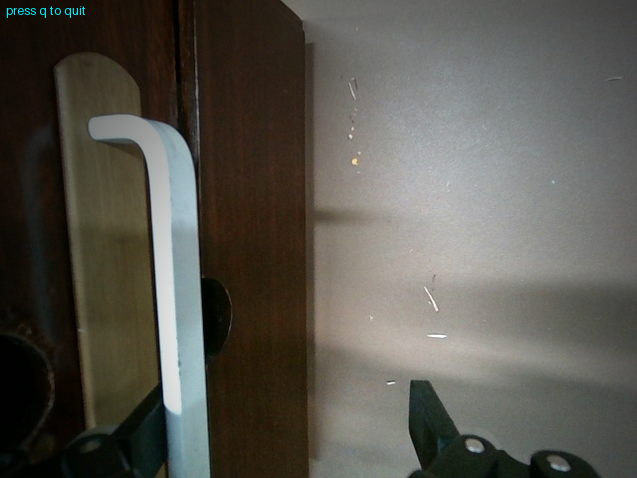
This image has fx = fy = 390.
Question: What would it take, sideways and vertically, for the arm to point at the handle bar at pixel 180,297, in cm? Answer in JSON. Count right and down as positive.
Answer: {"right_cm": -3.4, "down_cm": -4.9}

